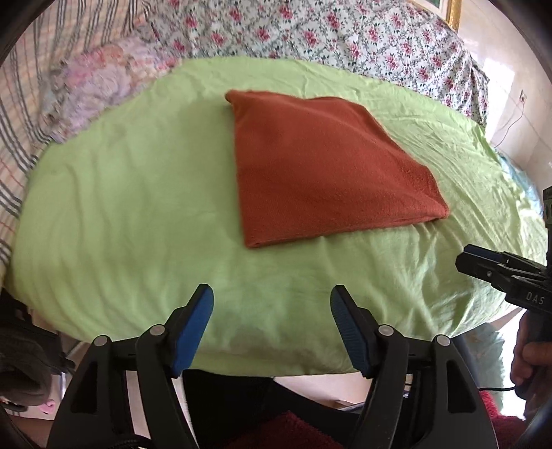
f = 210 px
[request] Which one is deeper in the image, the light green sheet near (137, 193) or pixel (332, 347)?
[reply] The light green sheet near (137, 193).
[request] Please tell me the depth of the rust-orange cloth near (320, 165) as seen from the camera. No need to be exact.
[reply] 199 millimetres.
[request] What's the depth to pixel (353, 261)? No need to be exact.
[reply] 174 millimetres.
